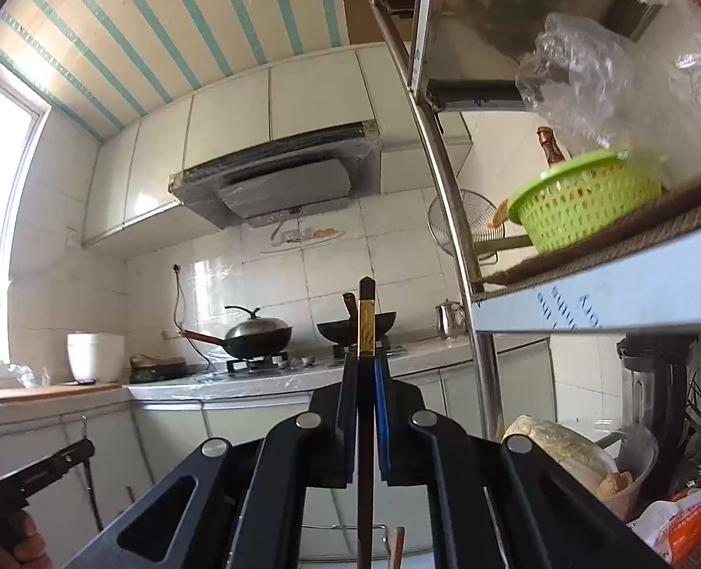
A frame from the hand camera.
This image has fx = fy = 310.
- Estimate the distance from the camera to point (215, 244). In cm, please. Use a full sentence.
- Measured from the camera, point (215, 244) is 159.8 cm away.
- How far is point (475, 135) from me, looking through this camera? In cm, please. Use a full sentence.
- In camera coordinates, point (475, 135) has a depth of 109.9 cm.
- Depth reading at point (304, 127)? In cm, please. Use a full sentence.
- The camera's distance to point (304, 127) comes out to 119.3 cm.
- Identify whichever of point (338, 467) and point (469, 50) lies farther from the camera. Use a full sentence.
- Measured from the camera, the farther of point (338, 467) and point (469, 50) is point (469, 50).
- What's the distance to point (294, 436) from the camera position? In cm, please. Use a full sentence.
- The scene depth at point (294, 436) is 7.2 cm.
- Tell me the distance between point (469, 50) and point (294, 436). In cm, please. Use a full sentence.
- Point (469, 50) and point (294, 436) sit about 55.0 cm from each other.
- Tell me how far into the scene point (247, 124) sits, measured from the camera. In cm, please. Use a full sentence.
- From where the picture was taken, point (247, 124) is about 122.7 cm away.
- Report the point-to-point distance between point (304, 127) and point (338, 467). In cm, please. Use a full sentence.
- Measured point to point, point (304, 127) and point (338, 467) are 135.4 cm apart.
